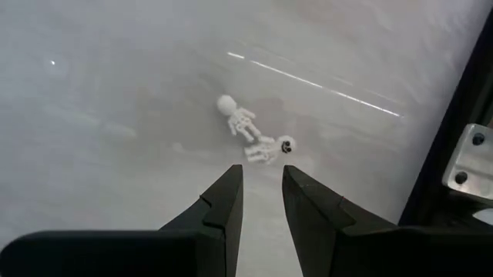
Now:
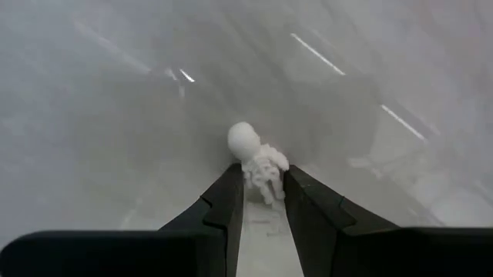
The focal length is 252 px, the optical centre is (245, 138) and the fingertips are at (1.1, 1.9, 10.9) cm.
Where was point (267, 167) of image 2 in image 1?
[243, 118]
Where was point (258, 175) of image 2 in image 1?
[239, 124]
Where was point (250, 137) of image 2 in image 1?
[231, 103]
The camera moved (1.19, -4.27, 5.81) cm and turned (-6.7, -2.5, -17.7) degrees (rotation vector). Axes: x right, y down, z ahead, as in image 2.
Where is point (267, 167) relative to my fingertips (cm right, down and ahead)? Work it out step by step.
Match in image 1: (243, 118)
Lens distortion: small
Without the rotation = (243, 118) rotated by (6.7, 2.5, 17.7) degrees = (265, 90)
Disparity in y = 90 − 167 = -77 px
Pixels from centre = 90 − 138 = -48 px
Depth = (focal length × move down − pixels from centre × move ahead) / disparity = (252 × (-4.27) − (-48) × 5.81) / (-77) = (-1076.04 − (-278.88)) / (-77) = -797.16 / (-77) = 10.4 cm
Right of the camera = (x − centre x) × depth / focal length = (267 − 245) × 10.4 / 252 = 0.9 cm
Down from the camera = (y − centre y) × depth / focal length = (167 − 138) × 10.4 / 252 = 1.2 cm
Offset = (right, down, depth) − fingertips = (0.9, 1.2, 10.4) − (1.1, 1.9, 10.9) = (-0.2, -0.7, -0.5) cm
Between the fingers? yes
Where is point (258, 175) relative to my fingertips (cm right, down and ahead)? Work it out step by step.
Match in image 1: (239, 124)
Lens distortion: small
Without the rotation = (239, 124) rotated by (6.7, 2.5, 17.7) degrees = (259, 95)
Disparity in y = 95 − 175 = -80 px
Pixels from centre = 95 − 138 = -43 px
Depth = (focal length × move down − pixels from centre × move ahead) / disparity = (252 × (-4.27) − (-43) × 5.81) / (-80) = (-1076.04 − (-249.83)) / (-80) = -826.21 / (-80) = 10.3 cm
Right of the camera = (x − centre x) × depth / focal length = (258 − 245) × 10.3 / 252 = 0.5 cm
Down from the camera = (y − centre y) × depth / focal length = (175 − 138) × 10.3 / 252 = 1.5 cm
Offset = (right, down, depth) − fingertips = (0.5, 1.5, 10.3) − (1.1, 1.9, 10.9) = (-0.6, -0.4, -0.6) cm
Between the fingers? yes
